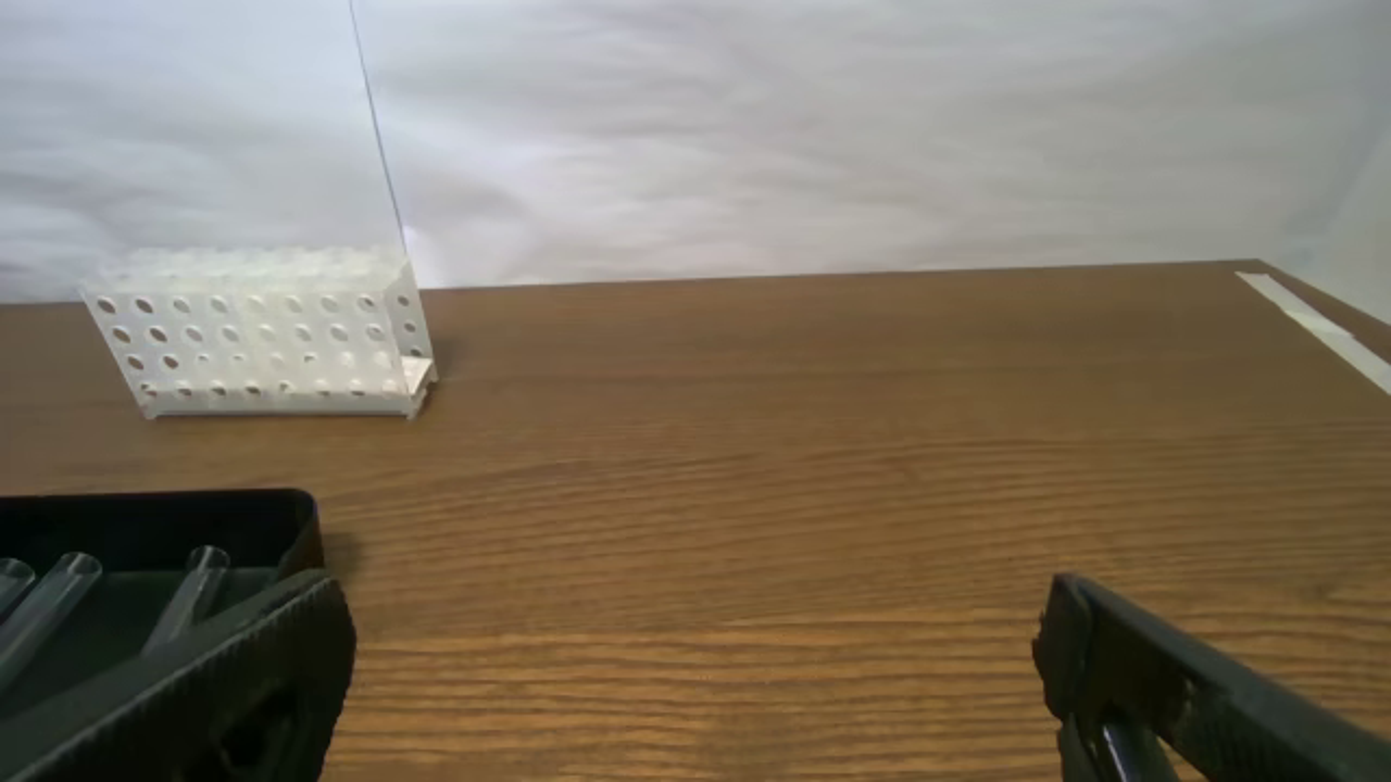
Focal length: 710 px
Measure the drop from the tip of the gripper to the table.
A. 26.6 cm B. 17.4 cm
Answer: B
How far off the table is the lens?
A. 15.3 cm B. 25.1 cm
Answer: B
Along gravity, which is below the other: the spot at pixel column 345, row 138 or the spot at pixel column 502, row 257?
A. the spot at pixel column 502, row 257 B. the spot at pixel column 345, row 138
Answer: A
